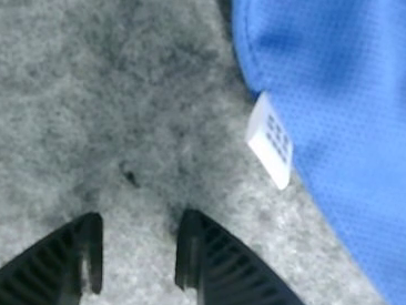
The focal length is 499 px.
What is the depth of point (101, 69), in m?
0.119
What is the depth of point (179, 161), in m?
0.121
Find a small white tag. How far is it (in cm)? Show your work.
Pixel: (271, 139)
Opposite edges: (252, 109), (289, 180)
Span in the image = √((289 − 252)² + (180 − 109)²) = 80 px
True span ≈ 1.8 cm
Depth = focal length × true span / span in the image = 499 × 1.8 / 80 = 11.2 cm
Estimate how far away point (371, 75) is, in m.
0.118
